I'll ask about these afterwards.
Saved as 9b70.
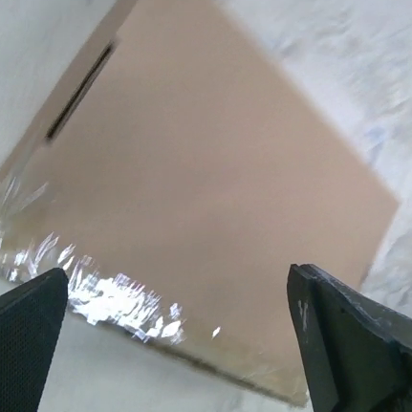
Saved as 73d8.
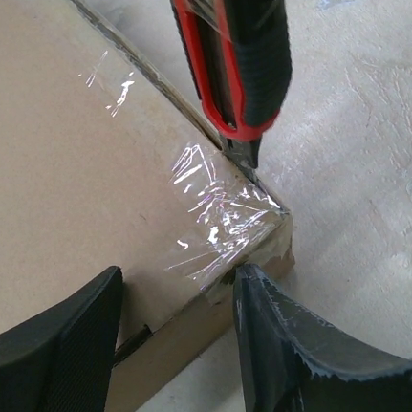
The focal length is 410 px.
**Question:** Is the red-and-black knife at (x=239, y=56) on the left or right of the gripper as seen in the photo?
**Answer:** right

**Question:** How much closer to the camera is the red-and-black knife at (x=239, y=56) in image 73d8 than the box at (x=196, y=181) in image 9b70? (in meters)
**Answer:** 0.144 metres

